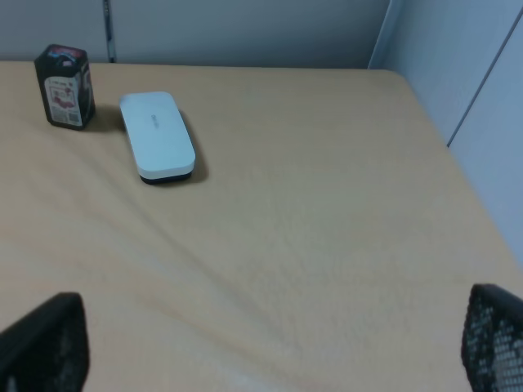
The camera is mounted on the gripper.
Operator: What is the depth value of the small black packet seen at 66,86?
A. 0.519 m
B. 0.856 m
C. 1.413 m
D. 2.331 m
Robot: A. 0.519 m
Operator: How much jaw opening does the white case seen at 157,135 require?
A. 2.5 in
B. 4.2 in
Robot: A. 2.5 in
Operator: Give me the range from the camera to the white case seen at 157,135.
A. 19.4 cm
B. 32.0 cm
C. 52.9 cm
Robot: C. 52.9 cm
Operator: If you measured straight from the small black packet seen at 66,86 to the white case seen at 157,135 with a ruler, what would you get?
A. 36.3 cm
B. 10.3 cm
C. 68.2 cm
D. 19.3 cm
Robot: B. 10.3 cm
